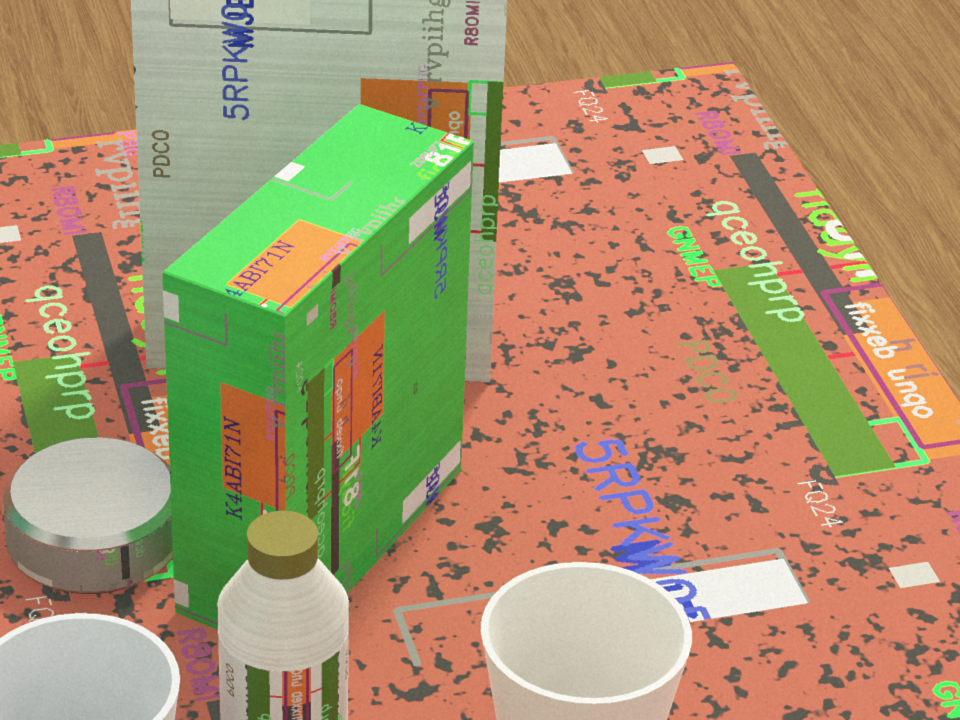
1. Measure how far the bottle seen at x=283, y=628 and the box seen at x=320, y=353 are from each other. Measure in metres.
~0.13 m.
2. Give an estimate of the distance between the can seen at x=89, y=515 and the spot at x=506, y=76. Measure in metres.
~2.17 m.
3. Depth of the bottle seen at x=283, y=628 from the viewer? Measure in metres.
~1.23 m.
4. If I'm looking through this camera, how far away is the can seen at x=89, y=515? Measure in metres.
~1.38 m.
5. Looking at this photo, what's the depth of the box seen at x=320, y=353? Measure in metres.
~1.28 m.
6. More than 2 m between the camera and the spot at x=506, y=76?
Yes.
